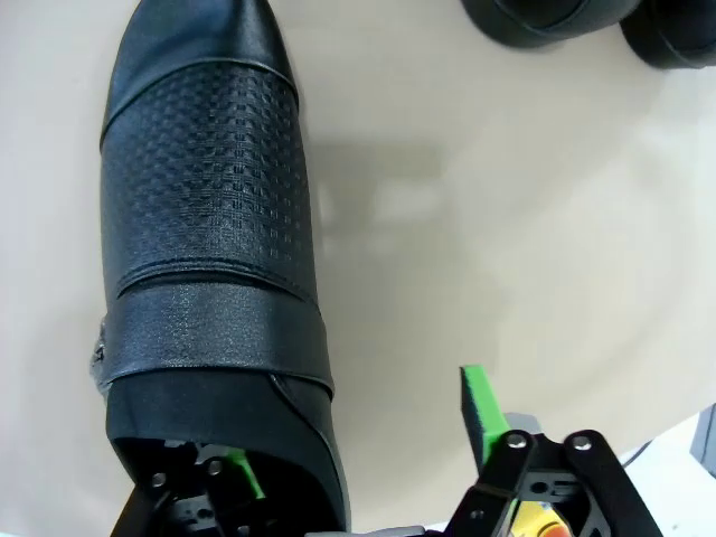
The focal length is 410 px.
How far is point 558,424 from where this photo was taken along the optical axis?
0.22 m

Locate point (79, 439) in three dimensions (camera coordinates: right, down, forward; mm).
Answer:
(-164, 96, 183)

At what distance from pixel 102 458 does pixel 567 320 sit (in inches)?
11.06

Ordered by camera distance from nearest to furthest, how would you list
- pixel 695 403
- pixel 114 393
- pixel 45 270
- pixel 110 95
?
pixel 114 393 < pixel 110 95 < pixel 45 270 < pixel 695 403

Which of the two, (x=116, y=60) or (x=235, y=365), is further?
(x=116, y=60)

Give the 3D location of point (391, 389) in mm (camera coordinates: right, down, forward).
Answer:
(16, 58, 200)

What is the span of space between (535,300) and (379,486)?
0.447 ft

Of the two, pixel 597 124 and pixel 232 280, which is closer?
pixel 232 280

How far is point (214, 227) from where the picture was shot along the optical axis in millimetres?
103

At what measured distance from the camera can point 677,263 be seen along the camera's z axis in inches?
8.38

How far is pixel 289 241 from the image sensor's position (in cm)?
11.6

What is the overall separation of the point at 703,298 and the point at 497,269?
0.624 feet

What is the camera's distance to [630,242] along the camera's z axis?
0.20 m

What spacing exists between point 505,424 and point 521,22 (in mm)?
162

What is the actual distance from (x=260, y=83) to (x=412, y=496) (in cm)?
22.8

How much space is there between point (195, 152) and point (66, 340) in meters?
0.14

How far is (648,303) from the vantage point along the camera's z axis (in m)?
0.21

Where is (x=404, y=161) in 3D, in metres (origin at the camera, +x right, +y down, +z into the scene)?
(0.020, -0.051, 0.177)

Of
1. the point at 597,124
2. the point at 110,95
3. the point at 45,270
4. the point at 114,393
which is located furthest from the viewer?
the point at 597,124

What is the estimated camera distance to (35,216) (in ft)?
0.51

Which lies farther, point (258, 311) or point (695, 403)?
point (695, 403)

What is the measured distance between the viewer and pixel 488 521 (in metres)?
0.07

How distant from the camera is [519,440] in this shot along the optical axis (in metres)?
0.10
